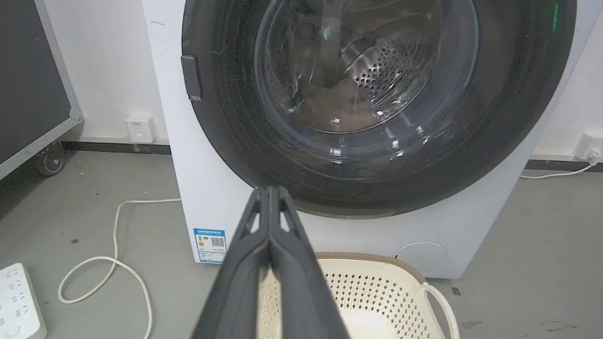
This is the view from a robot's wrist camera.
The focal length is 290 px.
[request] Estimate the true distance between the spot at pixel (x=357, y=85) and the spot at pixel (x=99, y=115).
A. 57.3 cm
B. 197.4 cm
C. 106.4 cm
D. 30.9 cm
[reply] C
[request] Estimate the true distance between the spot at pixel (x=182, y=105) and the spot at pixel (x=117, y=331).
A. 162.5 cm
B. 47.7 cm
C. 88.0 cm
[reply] B
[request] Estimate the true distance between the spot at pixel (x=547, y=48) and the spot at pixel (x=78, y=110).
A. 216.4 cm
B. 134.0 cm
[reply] B
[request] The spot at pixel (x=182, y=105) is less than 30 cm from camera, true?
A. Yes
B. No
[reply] B
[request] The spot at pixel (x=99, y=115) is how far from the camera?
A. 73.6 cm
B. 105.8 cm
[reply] B
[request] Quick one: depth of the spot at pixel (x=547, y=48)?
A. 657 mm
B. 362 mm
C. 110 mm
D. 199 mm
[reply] B
